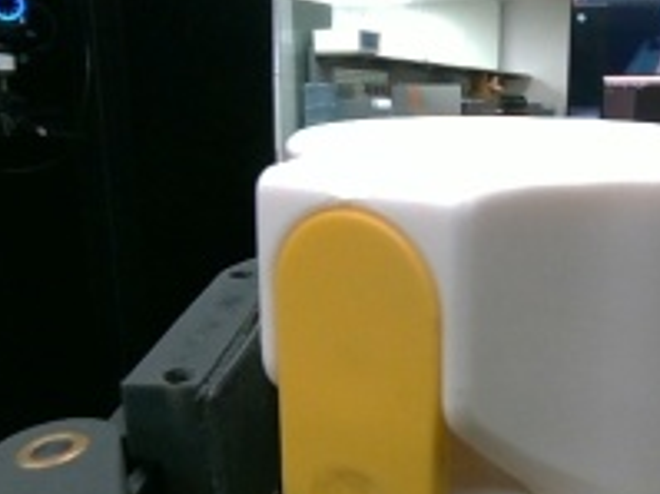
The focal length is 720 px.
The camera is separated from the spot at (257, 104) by 159 cm.
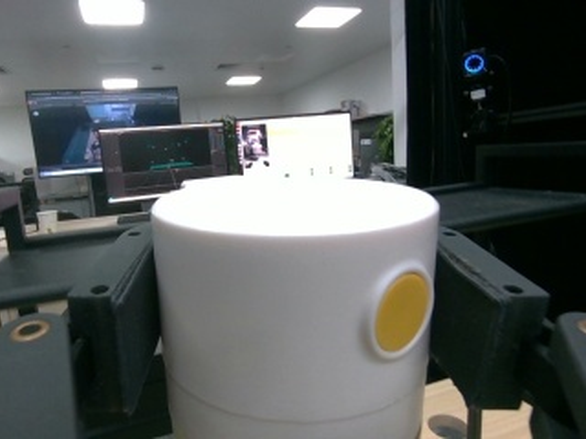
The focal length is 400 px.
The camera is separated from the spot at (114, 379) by 7 cm.
